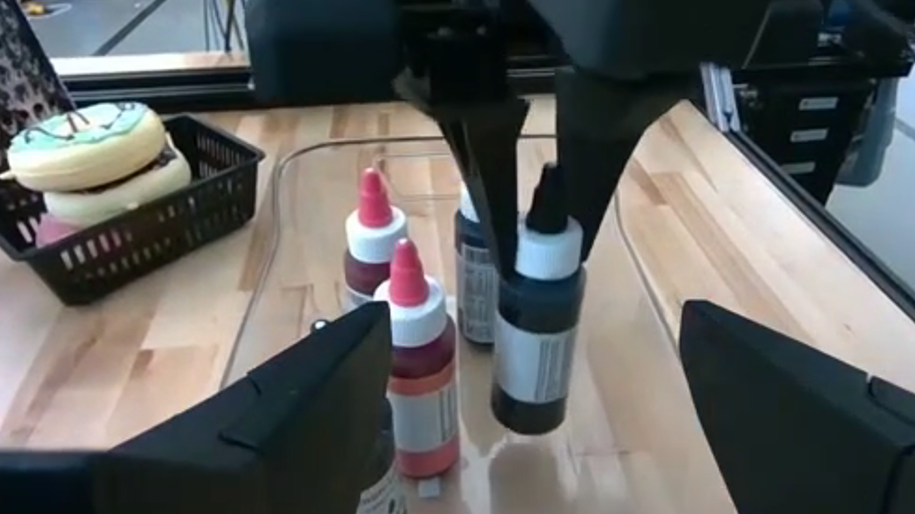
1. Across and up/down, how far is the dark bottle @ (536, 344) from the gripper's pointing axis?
Right by 0.9 centimeters, down by 7.0 centimeters
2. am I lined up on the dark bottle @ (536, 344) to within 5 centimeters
No
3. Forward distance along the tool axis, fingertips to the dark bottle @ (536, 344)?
10.5 centimeters
